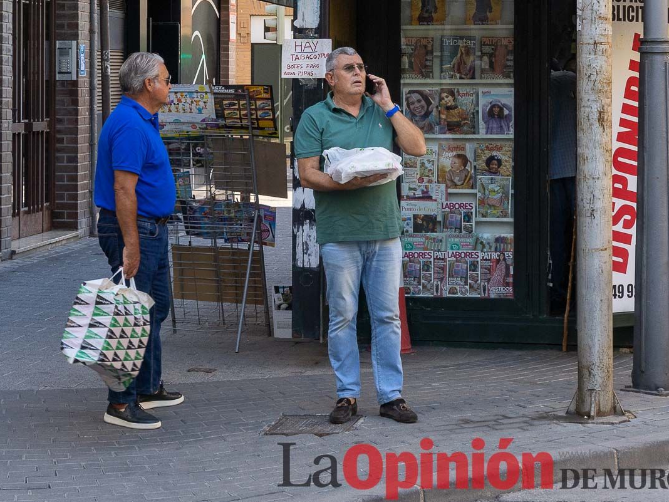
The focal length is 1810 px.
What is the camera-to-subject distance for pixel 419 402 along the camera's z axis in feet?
33.8

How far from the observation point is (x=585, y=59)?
947 centimetres

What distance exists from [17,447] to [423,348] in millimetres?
4582

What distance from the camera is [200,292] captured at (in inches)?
548

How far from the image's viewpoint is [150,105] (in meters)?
9.58

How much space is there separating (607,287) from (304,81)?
318 centimetres

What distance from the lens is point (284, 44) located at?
1169 centimetres

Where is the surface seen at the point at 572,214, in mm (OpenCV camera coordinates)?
(1707, -261, 12977)

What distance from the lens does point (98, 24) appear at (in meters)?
23.5

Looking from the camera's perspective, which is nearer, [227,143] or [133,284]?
[133,284]

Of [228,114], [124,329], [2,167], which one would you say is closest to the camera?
[124,329]

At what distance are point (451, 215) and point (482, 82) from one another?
1.01 m

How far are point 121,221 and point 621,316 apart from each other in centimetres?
438

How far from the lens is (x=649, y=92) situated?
10.2 meters

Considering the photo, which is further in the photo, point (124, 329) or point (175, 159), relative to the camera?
point (175, 159)

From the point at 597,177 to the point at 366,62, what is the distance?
3.61 meters

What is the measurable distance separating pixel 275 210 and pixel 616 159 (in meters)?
2.64

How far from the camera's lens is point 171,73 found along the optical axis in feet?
98.3

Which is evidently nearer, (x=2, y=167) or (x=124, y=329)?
(x=124, y=329)

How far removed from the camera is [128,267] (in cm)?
924

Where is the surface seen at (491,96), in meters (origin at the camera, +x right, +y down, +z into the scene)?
(1.12, -1.11, 12.92)

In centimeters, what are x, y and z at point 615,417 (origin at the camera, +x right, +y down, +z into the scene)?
(149, 89, 960)

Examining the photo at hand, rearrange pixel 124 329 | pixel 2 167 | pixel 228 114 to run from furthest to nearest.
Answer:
pixel 2 167 > pixel 228 114 > pixel 124 329
